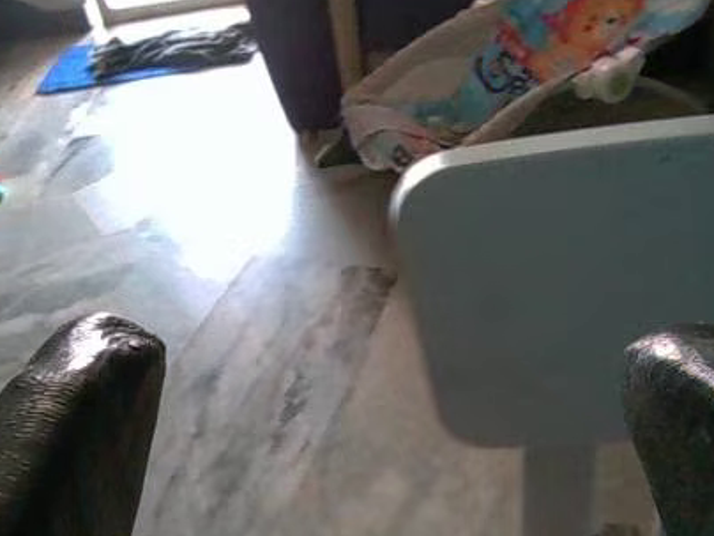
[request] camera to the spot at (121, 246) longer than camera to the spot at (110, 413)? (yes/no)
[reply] yes
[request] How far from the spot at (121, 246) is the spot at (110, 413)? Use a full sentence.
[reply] The distance from the spot at (110, 413) to the spot at (121, 246) is 1.34 m.
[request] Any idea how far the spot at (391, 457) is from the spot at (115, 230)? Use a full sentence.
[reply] The estimated distance from the spot at (115, 230) to the spot at (391, 457) is 0.76 m.
